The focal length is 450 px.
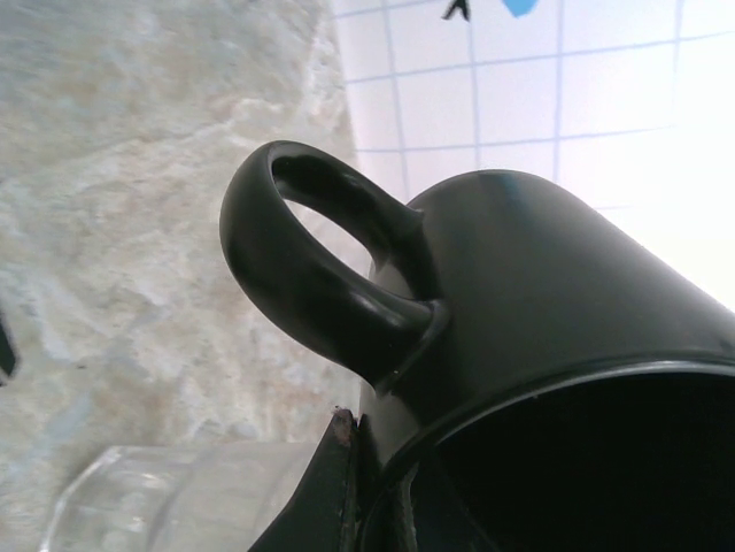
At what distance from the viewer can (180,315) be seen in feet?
0.740

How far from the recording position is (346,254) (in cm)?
42.4

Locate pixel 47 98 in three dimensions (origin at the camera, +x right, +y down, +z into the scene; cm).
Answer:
(-11.8, -6.6, 16.4)

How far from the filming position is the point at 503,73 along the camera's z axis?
1.369 ft

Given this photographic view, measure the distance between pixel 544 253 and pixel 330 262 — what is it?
0.044 meters

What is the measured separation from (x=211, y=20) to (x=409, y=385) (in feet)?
0.842

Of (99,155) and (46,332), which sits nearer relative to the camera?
(46,332)

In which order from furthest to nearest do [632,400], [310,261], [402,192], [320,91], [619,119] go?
[402,192] > [619,119] > [320,91] > [632,400] > [310,261]

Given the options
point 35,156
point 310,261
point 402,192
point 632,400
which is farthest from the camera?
point 402,192

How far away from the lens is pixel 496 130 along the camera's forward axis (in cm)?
44.0

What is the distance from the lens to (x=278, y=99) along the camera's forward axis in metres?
0.316

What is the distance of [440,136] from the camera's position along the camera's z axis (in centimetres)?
45.9

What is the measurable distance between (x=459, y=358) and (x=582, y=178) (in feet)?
1.399

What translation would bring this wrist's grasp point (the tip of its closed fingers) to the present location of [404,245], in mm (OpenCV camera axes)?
(8, -41, 18)

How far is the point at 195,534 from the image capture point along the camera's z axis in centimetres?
21.8

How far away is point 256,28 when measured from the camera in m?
0.293

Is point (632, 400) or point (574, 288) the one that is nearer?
point (574, 288)

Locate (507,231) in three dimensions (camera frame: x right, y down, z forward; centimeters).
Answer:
(3.0, -1.0, 9.7)

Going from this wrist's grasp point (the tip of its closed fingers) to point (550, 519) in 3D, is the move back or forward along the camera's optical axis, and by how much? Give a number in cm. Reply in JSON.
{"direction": "forward", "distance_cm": 2.2}

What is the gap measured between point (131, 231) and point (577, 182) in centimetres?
39.9

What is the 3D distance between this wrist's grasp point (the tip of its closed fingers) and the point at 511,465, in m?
0.056

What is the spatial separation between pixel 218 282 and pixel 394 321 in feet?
0.650

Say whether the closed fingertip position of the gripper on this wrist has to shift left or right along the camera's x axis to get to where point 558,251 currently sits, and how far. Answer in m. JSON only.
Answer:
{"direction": "right", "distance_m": 0.037}

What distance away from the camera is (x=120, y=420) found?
0.191 m

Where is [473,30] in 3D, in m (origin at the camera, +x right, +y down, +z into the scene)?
(0.099, -0.227, 0.409)

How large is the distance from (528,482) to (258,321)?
0.202 m

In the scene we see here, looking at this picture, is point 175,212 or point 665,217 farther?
point 665,217
